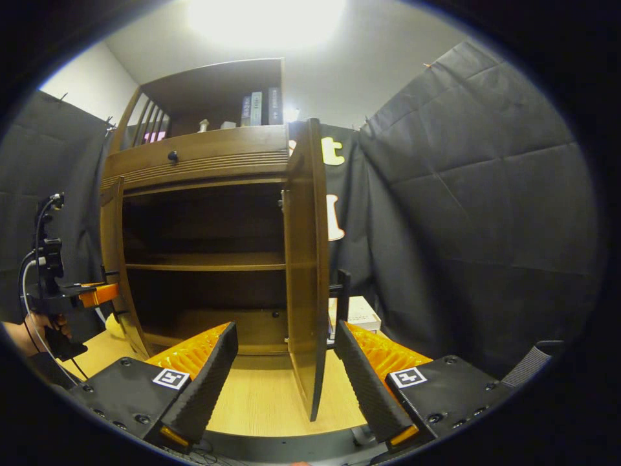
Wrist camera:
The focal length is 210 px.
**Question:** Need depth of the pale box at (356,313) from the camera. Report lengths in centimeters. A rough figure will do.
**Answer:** 68 cm.

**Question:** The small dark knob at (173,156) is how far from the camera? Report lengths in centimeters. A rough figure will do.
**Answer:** 40 cm.

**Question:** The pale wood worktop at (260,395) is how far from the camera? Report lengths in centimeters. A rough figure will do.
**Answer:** 37 cm.

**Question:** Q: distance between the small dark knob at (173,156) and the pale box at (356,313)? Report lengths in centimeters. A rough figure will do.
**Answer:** 79 cm.

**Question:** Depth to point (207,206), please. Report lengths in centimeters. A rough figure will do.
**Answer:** 72 cm.

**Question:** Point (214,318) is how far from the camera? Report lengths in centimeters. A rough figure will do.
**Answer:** 64 cm.

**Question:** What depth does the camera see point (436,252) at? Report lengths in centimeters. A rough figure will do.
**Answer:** 73 cm.

